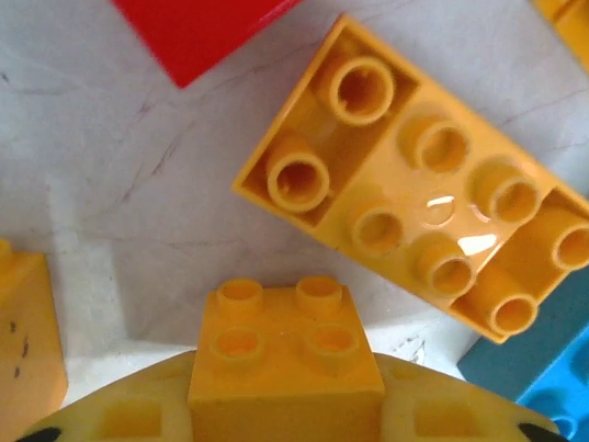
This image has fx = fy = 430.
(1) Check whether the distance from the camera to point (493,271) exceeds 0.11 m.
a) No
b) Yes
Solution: a)
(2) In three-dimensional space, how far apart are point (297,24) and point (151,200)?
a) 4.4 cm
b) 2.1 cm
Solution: a)
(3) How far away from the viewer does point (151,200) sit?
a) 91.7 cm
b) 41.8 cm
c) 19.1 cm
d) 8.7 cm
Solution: d)
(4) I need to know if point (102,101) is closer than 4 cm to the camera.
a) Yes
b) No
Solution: b)
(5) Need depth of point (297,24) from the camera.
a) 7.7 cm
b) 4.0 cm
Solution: a)
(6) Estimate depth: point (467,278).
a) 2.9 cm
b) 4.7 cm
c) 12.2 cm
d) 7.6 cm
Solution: d)
